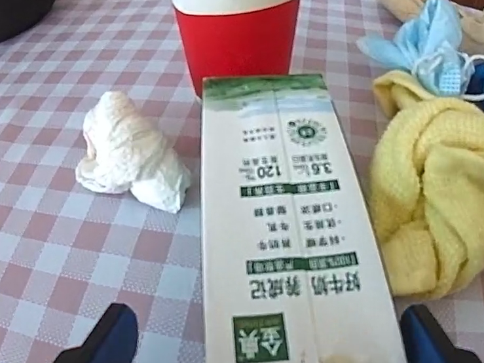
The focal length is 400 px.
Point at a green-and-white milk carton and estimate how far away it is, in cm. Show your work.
Location: (295, 229)
Endpoints: (201, 247), (375, 240)
Span in pixels = sqrt((375 - 201)^2 + (247 - 240)^2) = 174 px
Actual span ≈ 5.1 cm
Distance = focal length * actual span / span in pixels = 400 * 5.1 / 174 = 11.7 cm
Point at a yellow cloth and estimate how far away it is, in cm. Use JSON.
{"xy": [459, 190], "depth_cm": 12.3}
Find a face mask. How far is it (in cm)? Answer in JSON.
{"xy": [429, 39], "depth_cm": 18.6}
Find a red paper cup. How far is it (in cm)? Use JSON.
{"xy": [236, 13], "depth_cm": 15.3}
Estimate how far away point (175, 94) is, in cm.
22.1
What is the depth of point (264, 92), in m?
0.16
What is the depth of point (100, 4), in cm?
31.1
